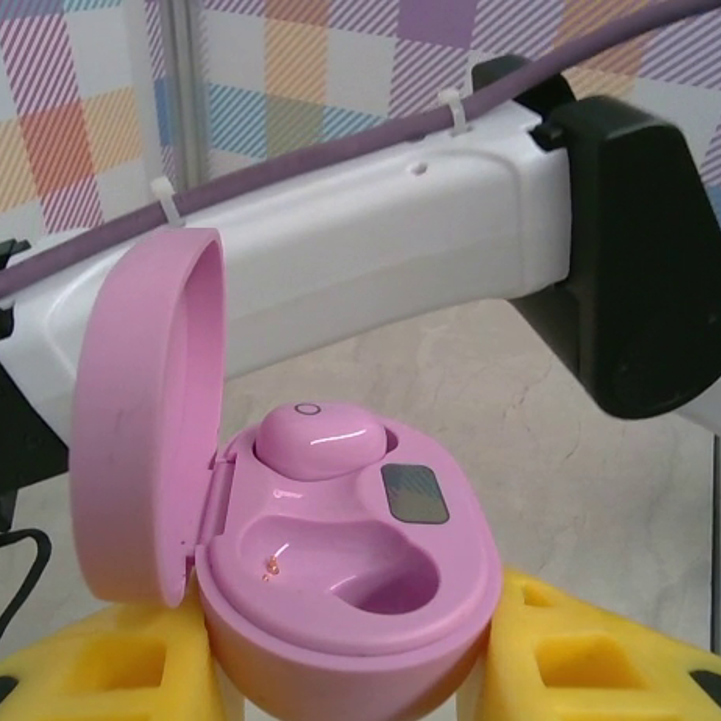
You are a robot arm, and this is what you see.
Would `dist(the seated earbud near (316, 443)) < dist(the hinged pink lid)` evaluate to true, with dist measured from the camera? -> no
If this photo were flipped left-to-right, on which side would the hinged pink lid appear, right or left? -> right
Suppose the hinged pink lid gets packed so it sits right over the seated earbud near (316, 443). In the photo, does the hinged pink lid move left or right? -> right
Is `depth(the hinged pink lid) - depth(the seated earbud near (316, 443))` negative or positive? -> negative
